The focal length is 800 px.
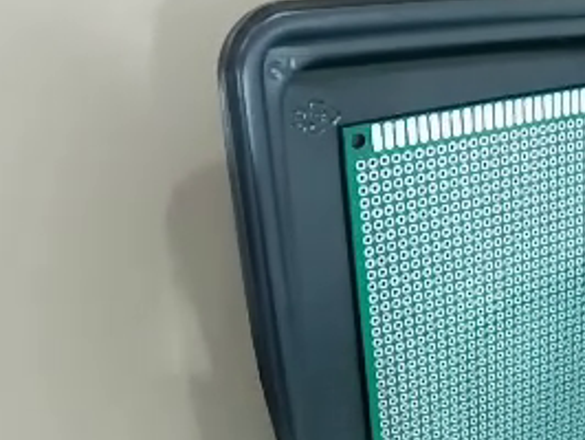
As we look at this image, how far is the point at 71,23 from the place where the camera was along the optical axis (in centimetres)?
13.0

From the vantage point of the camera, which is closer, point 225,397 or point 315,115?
point 315,115

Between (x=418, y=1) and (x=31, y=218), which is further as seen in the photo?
(x=31, y=218)

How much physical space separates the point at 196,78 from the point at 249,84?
0.037m

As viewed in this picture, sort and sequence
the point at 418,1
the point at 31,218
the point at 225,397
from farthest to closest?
the point at 225,397 > the point at 31,218 > the point at 418,1

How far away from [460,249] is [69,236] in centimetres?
7.3

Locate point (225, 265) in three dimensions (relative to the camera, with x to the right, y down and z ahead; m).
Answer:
(-0.013, 0.008, 0.150)

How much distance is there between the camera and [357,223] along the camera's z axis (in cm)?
14.0

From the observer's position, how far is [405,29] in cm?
11.3

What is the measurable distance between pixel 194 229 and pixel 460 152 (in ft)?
0.166

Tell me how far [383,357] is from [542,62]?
0.209 ft

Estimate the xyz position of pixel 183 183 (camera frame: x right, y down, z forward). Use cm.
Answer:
(-2.0, -0.7, 14.3)

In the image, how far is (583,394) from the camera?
170 mm

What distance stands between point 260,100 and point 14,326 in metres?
0.068

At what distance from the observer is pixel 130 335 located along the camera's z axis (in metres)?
0.147

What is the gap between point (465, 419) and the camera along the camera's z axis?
0.161 m

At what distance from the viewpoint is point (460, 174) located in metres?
0.144

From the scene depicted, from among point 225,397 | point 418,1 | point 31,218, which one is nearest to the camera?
point 418,1

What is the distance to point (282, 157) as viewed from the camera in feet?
0.359

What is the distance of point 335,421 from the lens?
15.0 cm

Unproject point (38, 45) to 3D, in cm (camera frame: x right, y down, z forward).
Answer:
(-4.3, -3.0, 12.9)
